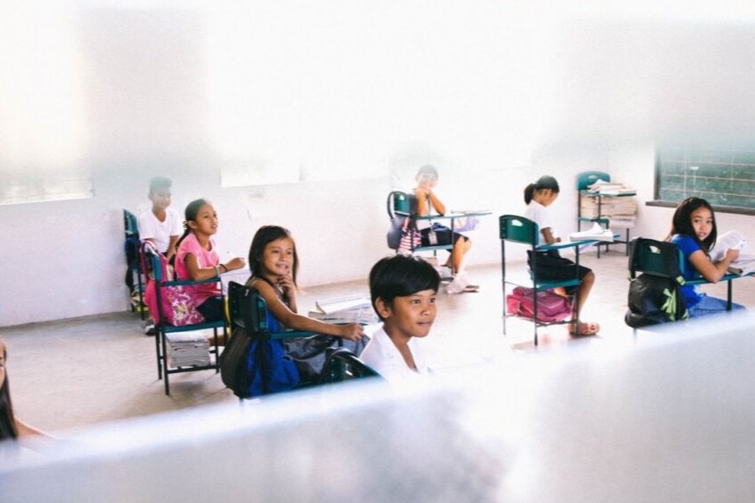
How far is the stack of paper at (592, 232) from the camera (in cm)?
582.0
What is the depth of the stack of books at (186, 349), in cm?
525.0
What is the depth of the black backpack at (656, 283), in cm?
394.9
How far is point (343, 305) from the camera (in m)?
3.652
